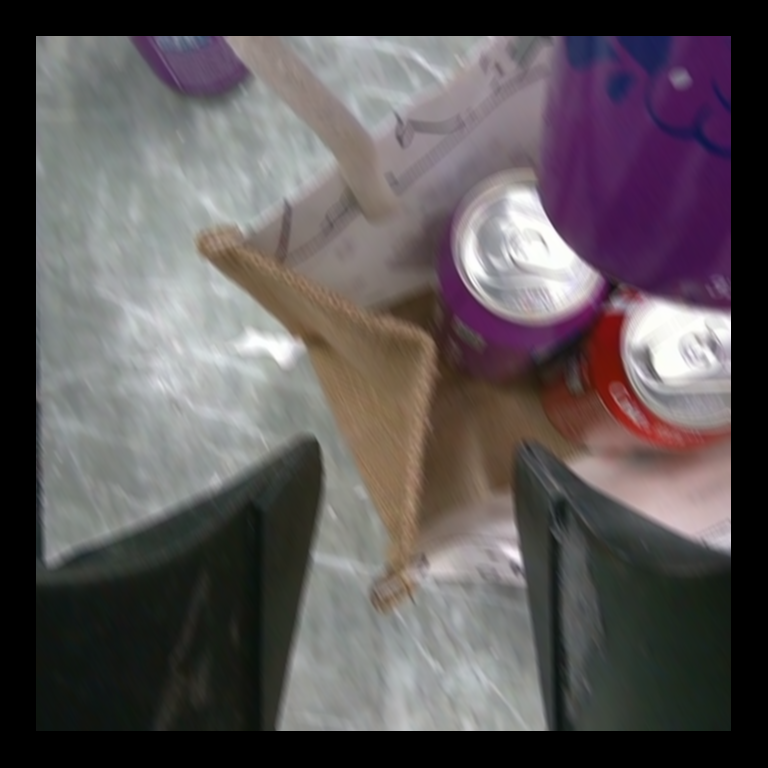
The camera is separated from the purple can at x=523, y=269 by 20 cm.
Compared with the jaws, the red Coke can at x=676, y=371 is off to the right.
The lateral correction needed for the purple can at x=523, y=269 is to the right.
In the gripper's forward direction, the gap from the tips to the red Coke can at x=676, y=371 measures 4 cm.
